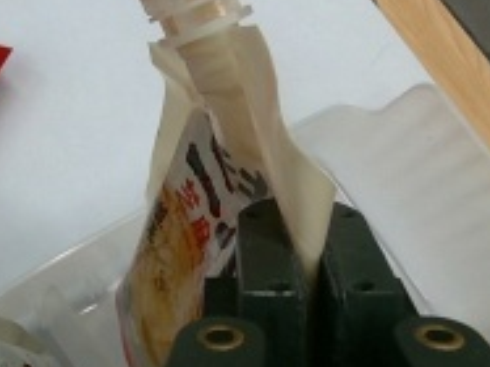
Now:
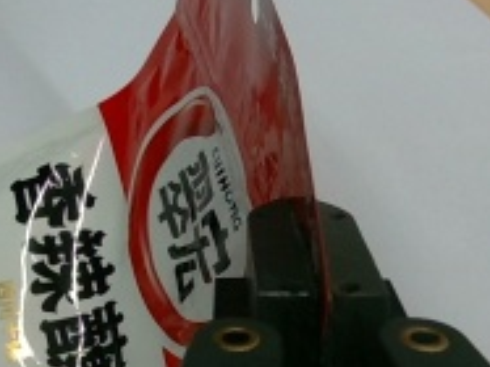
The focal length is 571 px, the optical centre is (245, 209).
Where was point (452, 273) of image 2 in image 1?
[78, 8]
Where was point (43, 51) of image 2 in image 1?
out of view
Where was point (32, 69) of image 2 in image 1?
out of view
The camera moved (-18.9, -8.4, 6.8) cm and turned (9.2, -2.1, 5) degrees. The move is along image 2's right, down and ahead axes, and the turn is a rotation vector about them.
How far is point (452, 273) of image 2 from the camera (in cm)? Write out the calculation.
Same point in image 1: (78, 8)
Lens distortion: small
Corrected for the turn = (78, 8) rotated by (-9.2, 2.1, -5) degrees = (94, 121)
Shift in x = 94 - 452 = -358 px
Pixels from centre = 94 - 245 = -151 px
Depth = (focal length · move right - pixels from centre · move ahead) / shift = (571 · (-18.9) - (-151) · 6.8) / (-358) = (-10791.9 - (-1026.8)) / (-358) = -9765.1 / (-358) = 27.3 cm
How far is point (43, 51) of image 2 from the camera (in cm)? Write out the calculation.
Same point in image 1: out of view, so can't triangulate
Depth by eye ≈ 28.1 cm
